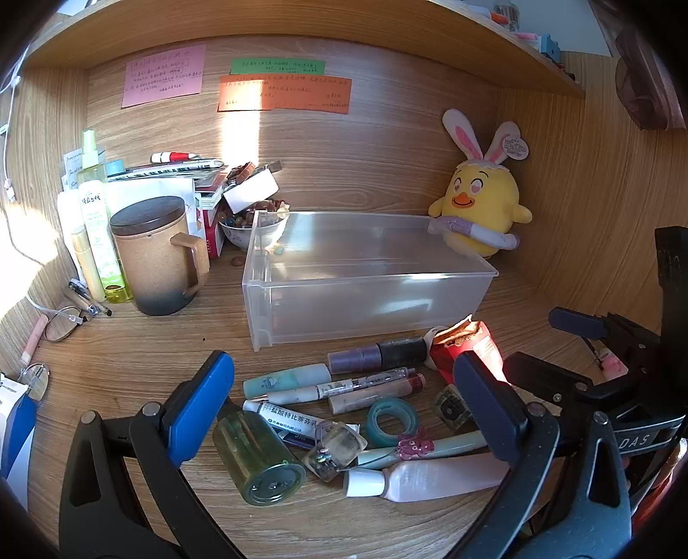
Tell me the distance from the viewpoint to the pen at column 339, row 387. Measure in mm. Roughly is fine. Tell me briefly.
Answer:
Roughly 193 mm.
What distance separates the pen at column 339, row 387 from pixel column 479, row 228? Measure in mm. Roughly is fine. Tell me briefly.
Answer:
Roughly 317 mm.
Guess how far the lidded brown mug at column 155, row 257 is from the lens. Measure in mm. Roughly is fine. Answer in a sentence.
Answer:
I'd estimate 207 mm.
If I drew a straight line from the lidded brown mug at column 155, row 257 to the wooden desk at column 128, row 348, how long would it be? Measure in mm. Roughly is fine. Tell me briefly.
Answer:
roughly 101 mm
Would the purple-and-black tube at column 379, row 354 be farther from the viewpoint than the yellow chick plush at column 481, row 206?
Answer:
No
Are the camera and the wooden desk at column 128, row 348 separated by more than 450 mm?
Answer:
No
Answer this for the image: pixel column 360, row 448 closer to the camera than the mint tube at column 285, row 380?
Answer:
Yes
